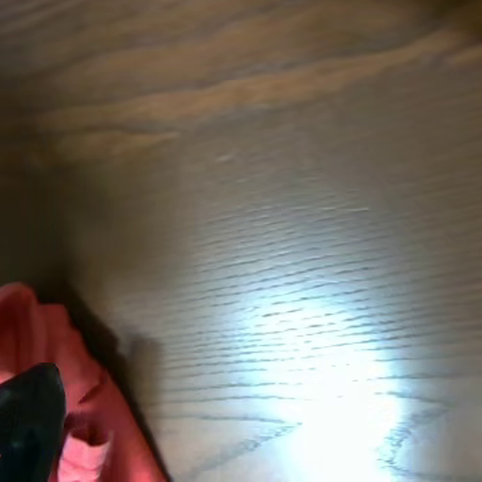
the cloth @ (2, 333) lateral offset from jaws:
Left by 143 mm
fingertips to the cloth @ (2, 333) along approach axis:
112 mm
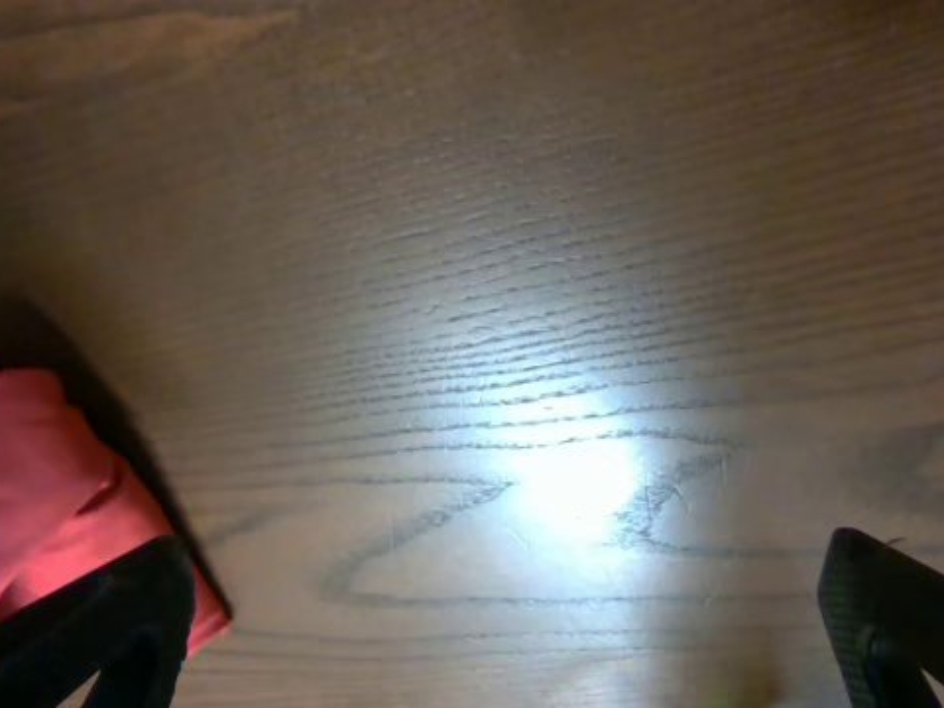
the cloth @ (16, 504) lateral offset from jaws:
Left by 192 mm
fingertips to the cloth along approach axis:
128 mm
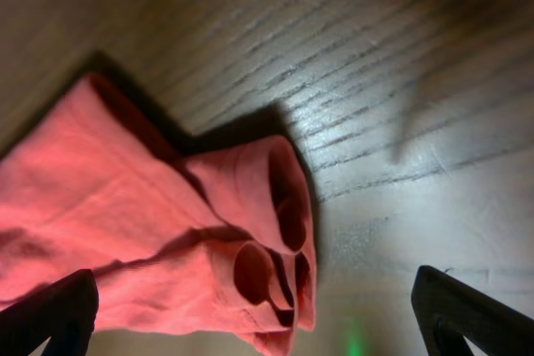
the cloth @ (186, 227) lateral offset from jaws:
Left by 28 mm
fingertips to the cloth along approach axis:
42 mm
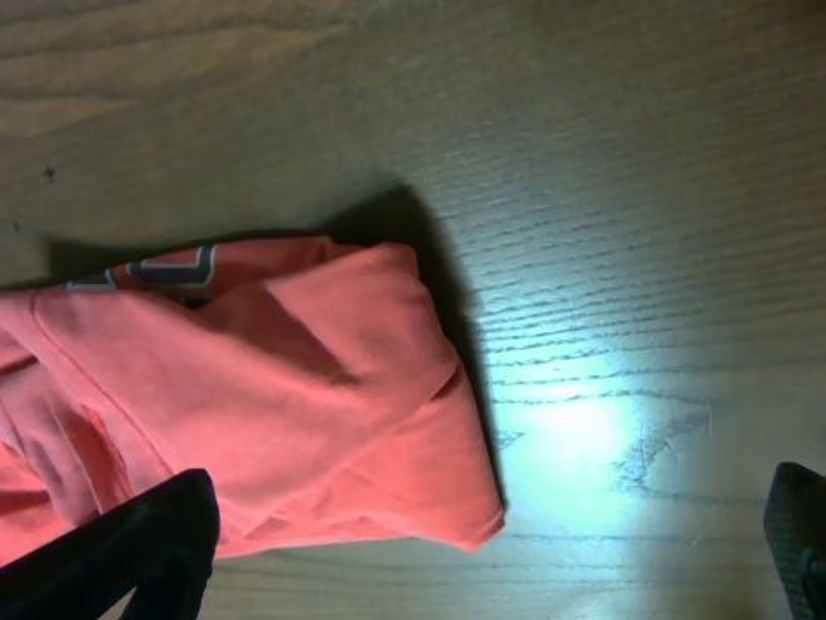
the cloth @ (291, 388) lateral offset from jaws:
Left by 79 mm
fingertips to the cloth along approach axis:
118 mm
